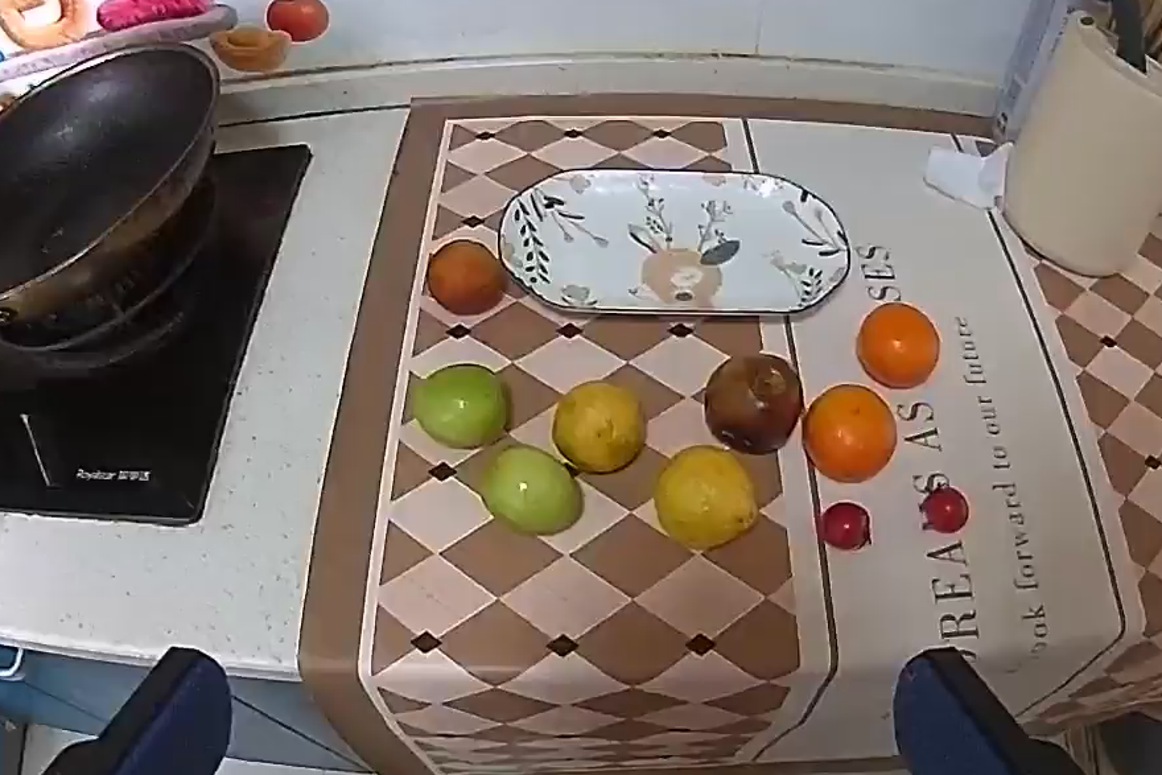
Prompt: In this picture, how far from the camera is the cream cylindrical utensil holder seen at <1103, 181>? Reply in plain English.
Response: That's 21.4in.

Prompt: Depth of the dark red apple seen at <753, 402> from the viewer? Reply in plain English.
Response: 20.0in, roughly.

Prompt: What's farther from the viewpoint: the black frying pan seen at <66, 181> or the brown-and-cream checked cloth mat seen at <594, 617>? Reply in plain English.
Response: The black frying pan is more distant.

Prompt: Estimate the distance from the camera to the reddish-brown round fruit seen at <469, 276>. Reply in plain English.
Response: About 22.9in from the camera.

